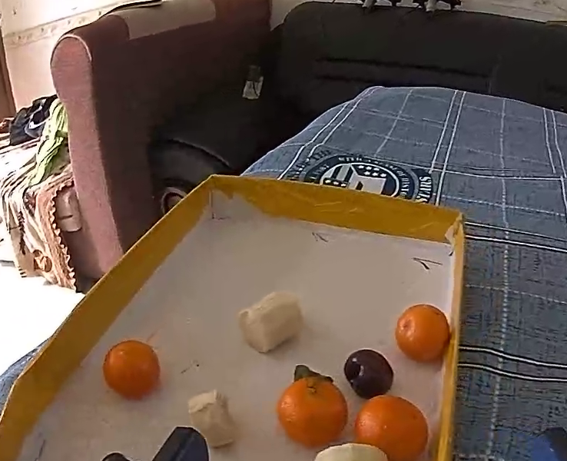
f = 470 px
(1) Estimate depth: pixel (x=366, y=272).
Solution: 0.366 m
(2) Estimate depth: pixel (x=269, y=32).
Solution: 1.913 m
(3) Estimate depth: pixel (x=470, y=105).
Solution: 0.717 m
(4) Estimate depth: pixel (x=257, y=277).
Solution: 0.364 m
